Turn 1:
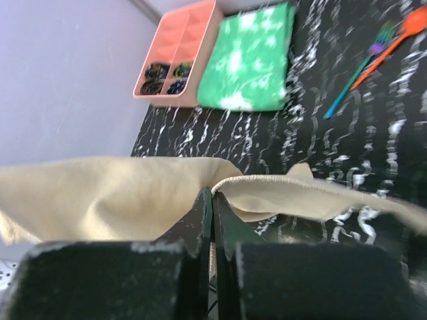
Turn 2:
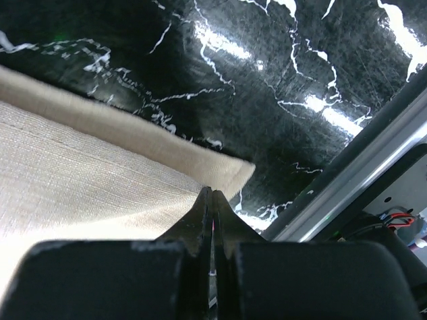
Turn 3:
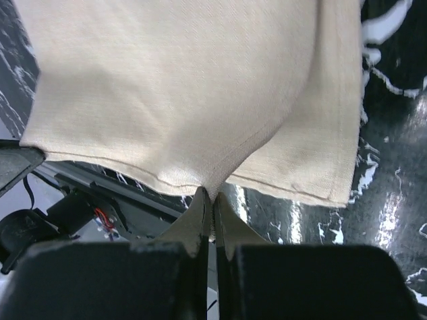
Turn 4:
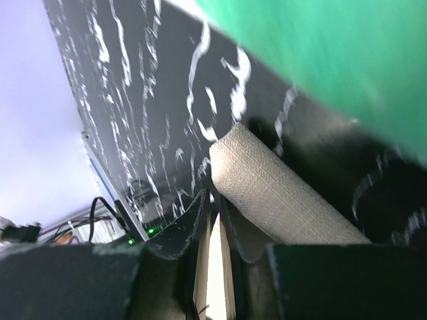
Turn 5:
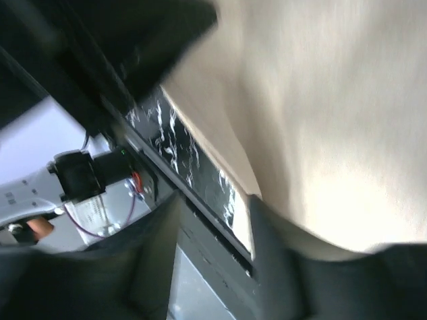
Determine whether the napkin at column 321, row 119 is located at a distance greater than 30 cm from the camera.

Nope.

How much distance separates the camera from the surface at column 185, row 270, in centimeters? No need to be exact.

50

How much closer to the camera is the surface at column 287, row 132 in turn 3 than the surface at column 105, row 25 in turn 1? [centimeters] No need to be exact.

65

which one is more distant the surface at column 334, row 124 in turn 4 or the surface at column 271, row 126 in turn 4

surface at column 271, row 126 in turn 4

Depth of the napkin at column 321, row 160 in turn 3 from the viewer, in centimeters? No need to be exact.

16

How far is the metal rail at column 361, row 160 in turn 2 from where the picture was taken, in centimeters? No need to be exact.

21

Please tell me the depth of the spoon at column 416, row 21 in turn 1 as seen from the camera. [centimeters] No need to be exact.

48

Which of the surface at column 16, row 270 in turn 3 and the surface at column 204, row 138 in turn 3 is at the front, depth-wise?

surface at column 16, row 270 in turn 3

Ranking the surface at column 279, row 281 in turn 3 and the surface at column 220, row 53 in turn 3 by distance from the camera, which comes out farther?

surface at column 220, row 53 in turn 3

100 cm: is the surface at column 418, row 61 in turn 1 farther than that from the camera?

Nope.

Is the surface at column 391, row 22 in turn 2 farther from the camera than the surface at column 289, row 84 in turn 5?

Nope.

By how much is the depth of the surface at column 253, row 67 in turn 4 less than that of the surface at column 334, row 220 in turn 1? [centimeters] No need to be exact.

36

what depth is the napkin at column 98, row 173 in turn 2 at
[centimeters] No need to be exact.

14

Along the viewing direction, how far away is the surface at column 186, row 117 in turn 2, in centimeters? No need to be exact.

14

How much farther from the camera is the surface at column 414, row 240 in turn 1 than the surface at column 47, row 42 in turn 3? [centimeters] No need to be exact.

13

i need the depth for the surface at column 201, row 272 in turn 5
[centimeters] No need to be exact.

44

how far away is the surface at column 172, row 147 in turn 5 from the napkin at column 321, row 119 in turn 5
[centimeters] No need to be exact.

24

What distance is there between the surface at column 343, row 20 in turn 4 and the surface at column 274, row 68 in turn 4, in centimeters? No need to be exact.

3

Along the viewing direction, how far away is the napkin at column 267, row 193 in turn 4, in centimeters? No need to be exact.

10

